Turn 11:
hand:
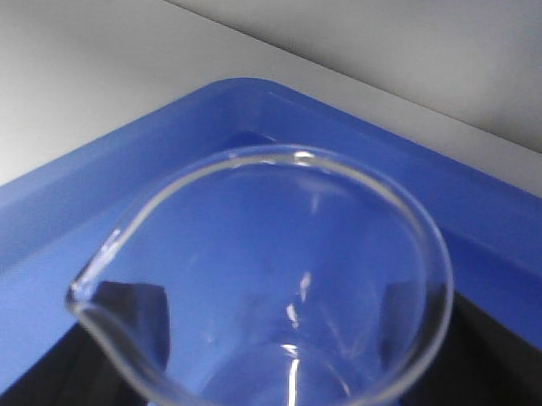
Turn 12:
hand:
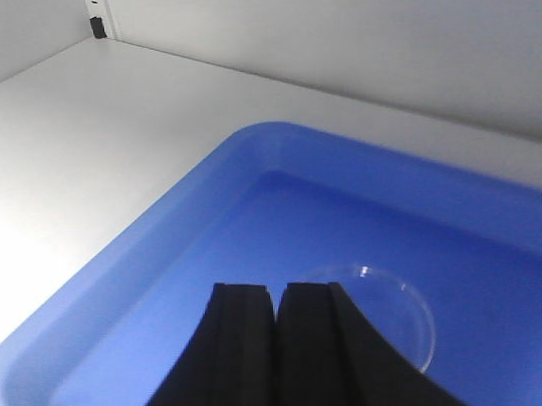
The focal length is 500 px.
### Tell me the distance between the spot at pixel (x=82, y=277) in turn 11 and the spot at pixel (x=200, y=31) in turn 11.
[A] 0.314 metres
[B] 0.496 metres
A

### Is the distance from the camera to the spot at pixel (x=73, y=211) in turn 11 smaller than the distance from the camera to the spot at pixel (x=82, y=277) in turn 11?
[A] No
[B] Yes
A

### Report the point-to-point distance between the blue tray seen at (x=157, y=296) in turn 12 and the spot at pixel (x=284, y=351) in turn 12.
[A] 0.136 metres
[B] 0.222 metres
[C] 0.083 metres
B

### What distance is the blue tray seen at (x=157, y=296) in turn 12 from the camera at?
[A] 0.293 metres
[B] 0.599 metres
A

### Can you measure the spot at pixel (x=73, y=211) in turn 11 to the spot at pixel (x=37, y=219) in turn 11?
0.018 metres

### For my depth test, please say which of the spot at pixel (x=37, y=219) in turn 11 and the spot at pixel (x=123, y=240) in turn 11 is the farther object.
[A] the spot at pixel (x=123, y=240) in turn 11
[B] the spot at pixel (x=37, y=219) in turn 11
B

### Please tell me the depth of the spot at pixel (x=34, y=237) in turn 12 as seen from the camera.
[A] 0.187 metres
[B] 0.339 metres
B

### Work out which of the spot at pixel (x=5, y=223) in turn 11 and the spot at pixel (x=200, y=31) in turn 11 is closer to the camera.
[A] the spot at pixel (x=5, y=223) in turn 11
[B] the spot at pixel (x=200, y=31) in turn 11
A

